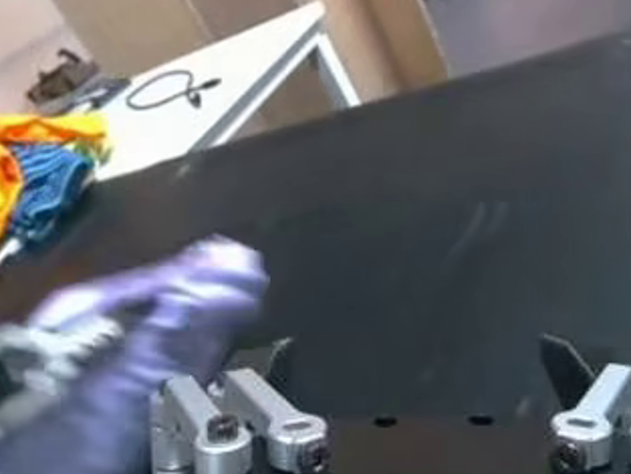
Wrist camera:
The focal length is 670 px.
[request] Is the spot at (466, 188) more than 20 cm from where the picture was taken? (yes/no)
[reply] Yes.
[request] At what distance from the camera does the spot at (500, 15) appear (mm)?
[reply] 3254 mm.
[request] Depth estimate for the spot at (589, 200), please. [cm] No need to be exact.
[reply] 40 cm.
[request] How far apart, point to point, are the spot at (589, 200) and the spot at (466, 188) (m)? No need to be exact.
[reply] 0.10 m.
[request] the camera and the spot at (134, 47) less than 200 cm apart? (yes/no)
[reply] No.
